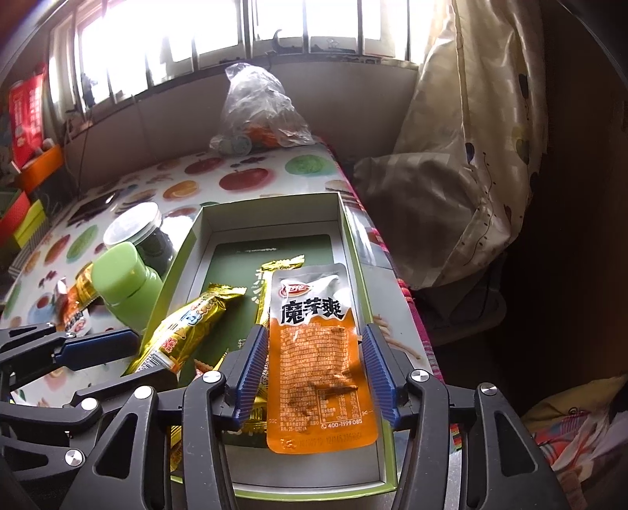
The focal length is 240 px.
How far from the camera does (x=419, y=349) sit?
6.08 inches

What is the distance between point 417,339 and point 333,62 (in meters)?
0.62

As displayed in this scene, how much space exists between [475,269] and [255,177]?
0.45 metres

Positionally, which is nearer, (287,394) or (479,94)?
(287,394)

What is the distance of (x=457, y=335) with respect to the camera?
0.52 meters

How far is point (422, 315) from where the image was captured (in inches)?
20.73

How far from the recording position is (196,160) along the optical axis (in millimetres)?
470

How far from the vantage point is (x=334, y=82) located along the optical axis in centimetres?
47.3

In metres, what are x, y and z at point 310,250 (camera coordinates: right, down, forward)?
(-0.003, -0.016, 0.226)

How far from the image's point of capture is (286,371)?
0.12 metres

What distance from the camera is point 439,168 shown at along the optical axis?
43.8 centimetres

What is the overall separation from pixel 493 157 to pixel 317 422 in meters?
0.52

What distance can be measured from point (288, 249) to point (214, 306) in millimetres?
94

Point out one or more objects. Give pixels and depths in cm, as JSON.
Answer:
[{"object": "orange-and-white pouch", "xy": [320, 361], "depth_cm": 12.2}]

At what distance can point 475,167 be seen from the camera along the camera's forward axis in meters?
0.36

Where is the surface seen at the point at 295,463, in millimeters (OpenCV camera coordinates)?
(-10, 110, 102)

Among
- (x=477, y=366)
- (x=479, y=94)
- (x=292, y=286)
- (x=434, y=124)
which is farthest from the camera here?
(x=477, y=366)

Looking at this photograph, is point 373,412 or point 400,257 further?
point 400,257
